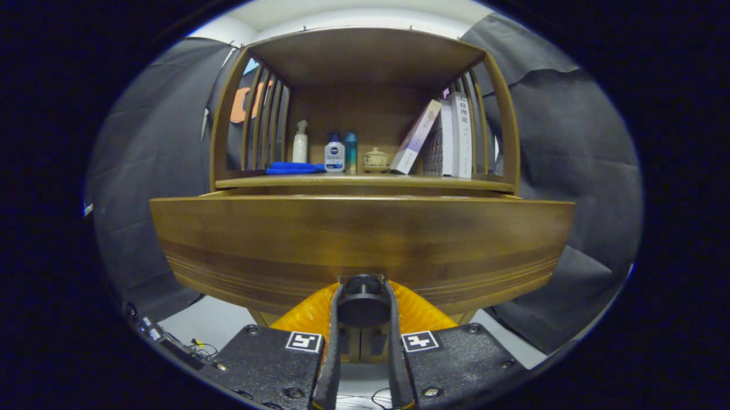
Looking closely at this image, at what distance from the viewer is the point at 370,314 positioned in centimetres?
9.6

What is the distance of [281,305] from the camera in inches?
5.93

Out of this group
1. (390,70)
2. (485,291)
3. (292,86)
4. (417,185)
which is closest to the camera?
(485,291)

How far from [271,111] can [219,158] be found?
0.856 feet

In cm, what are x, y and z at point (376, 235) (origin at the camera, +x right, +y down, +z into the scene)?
(0.8, 2.5, 13.5)

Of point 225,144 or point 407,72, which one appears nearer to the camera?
point 225,144

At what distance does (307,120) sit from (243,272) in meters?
0.58

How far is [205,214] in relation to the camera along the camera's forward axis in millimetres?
131

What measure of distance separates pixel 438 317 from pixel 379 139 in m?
0.58

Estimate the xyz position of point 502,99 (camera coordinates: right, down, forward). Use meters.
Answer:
(0.263, -0.236, 0.225)

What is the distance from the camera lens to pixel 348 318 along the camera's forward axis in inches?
3.78

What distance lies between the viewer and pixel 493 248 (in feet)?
0.46

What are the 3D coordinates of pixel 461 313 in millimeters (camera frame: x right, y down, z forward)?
(108, 138, 155)

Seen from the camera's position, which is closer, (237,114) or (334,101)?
(334,101)

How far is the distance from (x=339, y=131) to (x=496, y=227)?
55.8cm

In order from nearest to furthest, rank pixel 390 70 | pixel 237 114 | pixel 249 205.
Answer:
pixel 249 205, pixel 390 70, pixel 237 114

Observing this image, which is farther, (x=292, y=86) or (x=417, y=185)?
(x=292, y=86)

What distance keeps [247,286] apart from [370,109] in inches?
24.57

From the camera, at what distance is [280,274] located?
0.468ft

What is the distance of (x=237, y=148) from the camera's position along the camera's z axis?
2.693 ft

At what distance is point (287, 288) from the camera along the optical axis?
0.15 metres

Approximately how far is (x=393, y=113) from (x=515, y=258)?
0.59 m

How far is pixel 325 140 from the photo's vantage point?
0.57 metres
